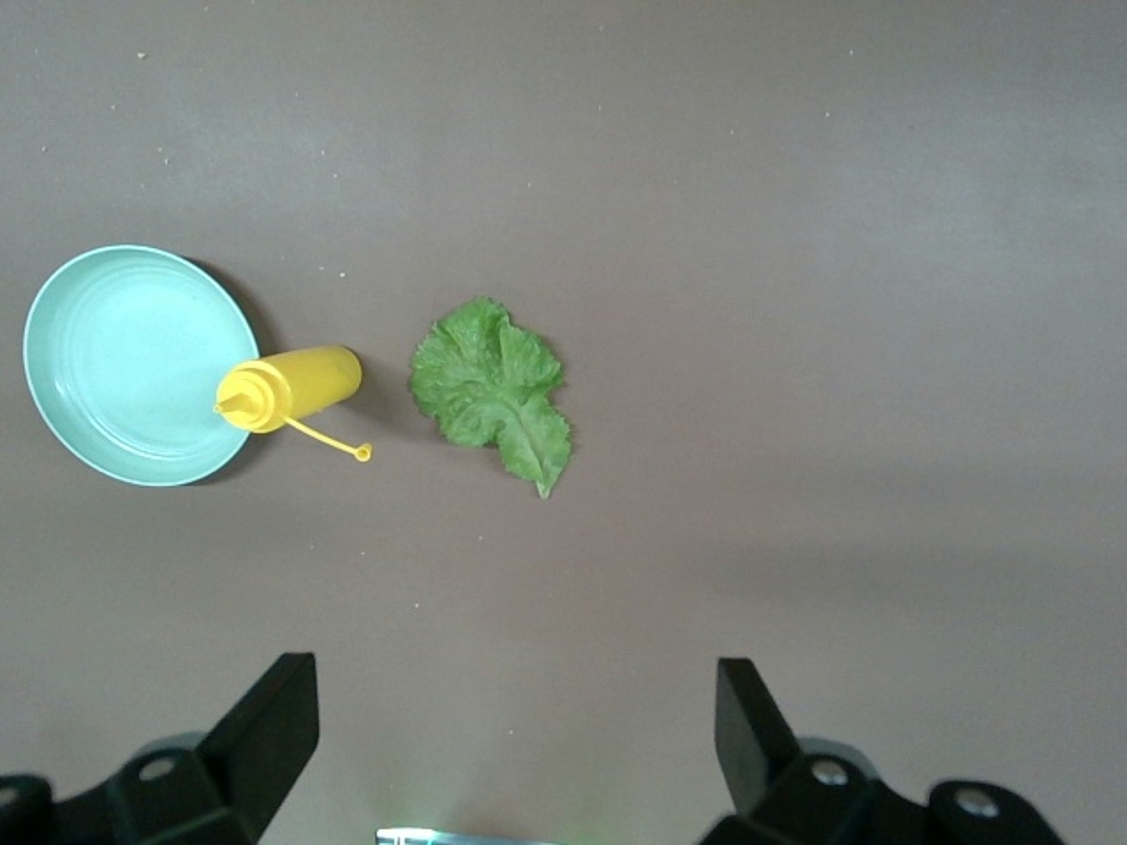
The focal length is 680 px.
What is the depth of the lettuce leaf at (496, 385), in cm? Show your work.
Physical size ~ 14.3 cm
Opposite edges: (423, 341), (572, 431)
Size in the image = sqrt((572 - 423)**2 + (431 - 341)**2) = 174 px
Depth = focal length * physical size / size in the image = 680 * 14.3 / 174 = 55.9 cm
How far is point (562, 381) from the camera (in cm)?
56.3
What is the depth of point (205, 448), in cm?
57.8
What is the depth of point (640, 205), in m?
0.533
